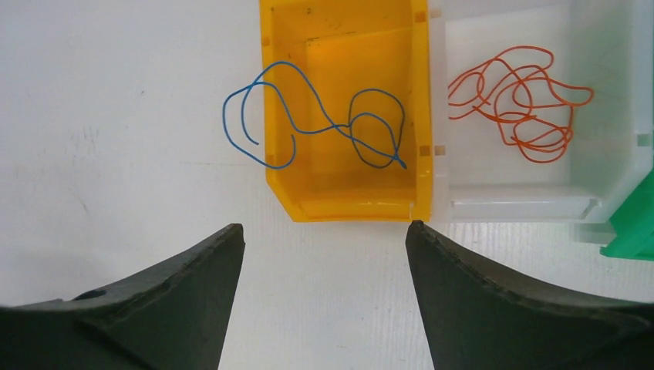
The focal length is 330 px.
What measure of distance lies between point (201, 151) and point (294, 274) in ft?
0.537

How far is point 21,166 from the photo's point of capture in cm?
42.6

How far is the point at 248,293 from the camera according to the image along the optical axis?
35.1 cm

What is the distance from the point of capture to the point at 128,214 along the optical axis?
385 millimetres

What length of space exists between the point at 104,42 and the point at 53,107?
0.356 feet

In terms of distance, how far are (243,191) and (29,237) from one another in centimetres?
31.2

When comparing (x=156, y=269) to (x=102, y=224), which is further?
(x=102, y=224)

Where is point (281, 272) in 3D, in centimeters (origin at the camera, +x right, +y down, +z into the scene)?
(-4.3, 9.1, 34.0)

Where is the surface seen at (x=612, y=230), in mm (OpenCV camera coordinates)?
(202, 33, 228)

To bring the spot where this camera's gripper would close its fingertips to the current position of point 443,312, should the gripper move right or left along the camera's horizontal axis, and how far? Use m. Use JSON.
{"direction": "right", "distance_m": 0.038}

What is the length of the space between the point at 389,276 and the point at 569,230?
0.513 feet

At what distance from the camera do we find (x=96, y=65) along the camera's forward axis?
0.388 m

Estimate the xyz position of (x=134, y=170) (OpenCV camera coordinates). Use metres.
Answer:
(-0.217, -0.015, 0.381)

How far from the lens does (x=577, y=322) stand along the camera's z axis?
0.047m

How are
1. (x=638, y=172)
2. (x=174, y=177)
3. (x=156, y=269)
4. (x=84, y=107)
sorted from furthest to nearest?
(x=84, y=107)
(x=174, y=177)
(x=638, y=172)
(x=156, y=269)

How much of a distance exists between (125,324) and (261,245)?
0.286 m

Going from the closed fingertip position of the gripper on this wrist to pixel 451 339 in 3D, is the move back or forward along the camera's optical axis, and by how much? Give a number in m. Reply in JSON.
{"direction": "back", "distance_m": 0.054}

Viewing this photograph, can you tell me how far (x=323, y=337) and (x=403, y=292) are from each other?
0.310ft

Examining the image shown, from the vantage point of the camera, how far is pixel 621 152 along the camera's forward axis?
20.0cm

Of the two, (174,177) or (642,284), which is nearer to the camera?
(642,284)

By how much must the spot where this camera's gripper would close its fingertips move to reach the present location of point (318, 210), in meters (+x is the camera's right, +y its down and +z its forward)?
(-0.003, 0.005, 0.134)

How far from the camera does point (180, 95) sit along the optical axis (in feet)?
1.184

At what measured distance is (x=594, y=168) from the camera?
0.230 metres

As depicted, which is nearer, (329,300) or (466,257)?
(466,257)

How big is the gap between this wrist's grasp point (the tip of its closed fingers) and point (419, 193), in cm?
11.0

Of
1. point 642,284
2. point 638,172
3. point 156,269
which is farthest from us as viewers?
point 642,284

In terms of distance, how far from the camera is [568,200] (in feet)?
0.764
